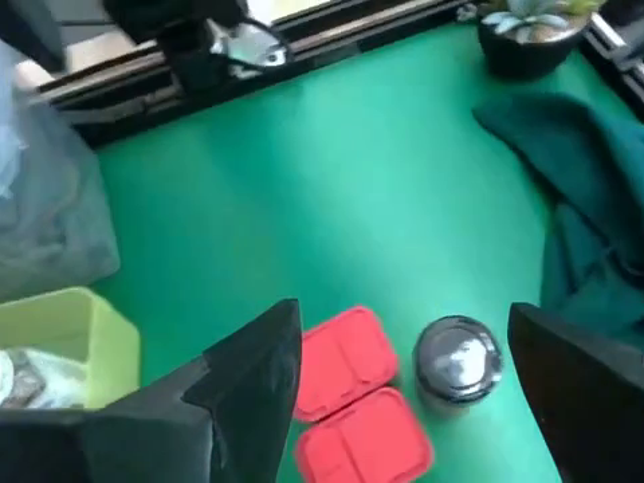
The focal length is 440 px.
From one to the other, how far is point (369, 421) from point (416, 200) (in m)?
0.208

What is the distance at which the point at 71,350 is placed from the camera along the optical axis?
36.3cm

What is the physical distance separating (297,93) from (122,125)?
185mm

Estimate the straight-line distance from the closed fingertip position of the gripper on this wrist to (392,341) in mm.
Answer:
234

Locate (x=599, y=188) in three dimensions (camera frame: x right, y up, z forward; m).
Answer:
(0.207, 0.040, 0.304)

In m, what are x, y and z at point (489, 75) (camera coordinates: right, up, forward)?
(0.170, 0.169, 0.426)

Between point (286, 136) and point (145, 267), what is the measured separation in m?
0.181

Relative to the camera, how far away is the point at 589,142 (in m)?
0.311

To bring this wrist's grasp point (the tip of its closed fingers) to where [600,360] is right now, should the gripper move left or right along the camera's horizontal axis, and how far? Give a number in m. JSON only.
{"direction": "right", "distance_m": 0.024}

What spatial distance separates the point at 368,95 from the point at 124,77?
0.271 meters

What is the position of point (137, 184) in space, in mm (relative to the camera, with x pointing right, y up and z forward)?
(-181, 57, 452)

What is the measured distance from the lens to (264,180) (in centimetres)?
42.3

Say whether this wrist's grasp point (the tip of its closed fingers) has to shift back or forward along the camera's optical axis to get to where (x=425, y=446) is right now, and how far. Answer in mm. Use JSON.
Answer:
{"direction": "forward", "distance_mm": 115}

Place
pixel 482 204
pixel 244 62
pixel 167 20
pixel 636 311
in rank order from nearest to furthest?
pixel 636 311
pixel 482 204
pixel 167 20
pixel 244 62

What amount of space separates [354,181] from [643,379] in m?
0.350

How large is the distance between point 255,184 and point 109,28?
0.328 metres

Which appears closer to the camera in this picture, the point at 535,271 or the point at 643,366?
the point at 643,366

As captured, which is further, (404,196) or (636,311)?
(404,196)

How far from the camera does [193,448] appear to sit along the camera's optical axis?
0.178ft

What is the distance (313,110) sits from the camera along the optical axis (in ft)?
1.477

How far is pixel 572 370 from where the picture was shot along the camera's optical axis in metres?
0.075

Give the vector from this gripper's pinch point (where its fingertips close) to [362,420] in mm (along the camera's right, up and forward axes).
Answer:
(0, -78, 126)

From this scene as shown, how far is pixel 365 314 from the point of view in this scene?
0.258 metres

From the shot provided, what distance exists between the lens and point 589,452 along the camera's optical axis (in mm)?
70

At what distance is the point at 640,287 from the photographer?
0.272 m

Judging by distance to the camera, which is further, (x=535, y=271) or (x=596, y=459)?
(x=535, y=271)

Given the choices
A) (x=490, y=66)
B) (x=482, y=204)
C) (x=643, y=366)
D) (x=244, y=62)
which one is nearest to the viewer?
(x=643, y=366)
